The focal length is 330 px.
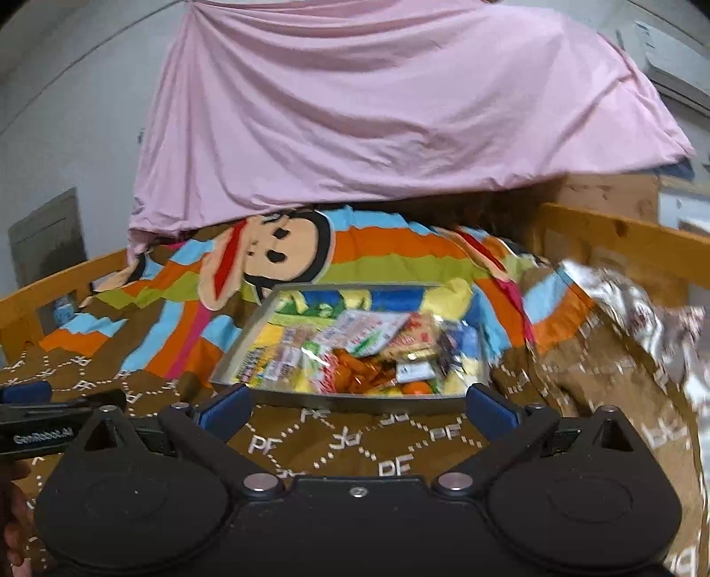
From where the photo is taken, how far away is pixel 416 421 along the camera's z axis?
342mm

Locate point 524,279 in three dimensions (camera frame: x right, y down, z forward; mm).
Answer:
(276, -44, 506)

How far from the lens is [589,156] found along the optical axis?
0.504m

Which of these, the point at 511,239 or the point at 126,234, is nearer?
the point at 511,239

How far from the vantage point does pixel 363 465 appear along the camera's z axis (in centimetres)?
28.1

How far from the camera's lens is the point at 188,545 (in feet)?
0.115

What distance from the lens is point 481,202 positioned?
886mm

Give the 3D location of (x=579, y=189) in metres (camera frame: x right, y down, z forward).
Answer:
(0.422, -0.222, 0.505)

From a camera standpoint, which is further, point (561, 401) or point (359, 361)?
point (359, 361)

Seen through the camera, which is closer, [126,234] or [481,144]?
[481,144]

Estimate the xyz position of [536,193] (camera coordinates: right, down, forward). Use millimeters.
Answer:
(403, -256, 646)

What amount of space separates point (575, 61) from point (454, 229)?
52.7 centimetres

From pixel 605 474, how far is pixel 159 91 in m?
1.278

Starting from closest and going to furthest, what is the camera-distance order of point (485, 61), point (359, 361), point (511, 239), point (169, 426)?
point (169, 426) < point (359, 361) < point (485, 61) < point (511, 239)

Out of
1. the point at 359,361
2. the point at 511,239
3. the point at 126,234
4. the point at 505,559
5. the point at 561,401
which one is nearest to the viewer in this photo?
the point at 505,559

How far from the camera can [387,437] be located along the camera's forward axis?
31.7 centimetres

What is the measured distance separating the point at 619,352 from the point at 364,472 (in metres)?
0.275

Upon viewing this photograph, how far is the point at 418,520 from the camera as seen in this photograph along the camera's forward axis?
46 millimetres

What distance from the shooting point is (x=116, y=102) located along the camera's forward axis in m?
0.932

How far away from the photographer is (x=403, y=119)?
2.063 feet

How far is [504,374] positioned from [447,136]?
502mm

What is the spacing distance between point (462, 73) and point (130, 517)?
2.624 feet

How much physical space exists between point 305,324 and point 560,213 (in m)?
0.524
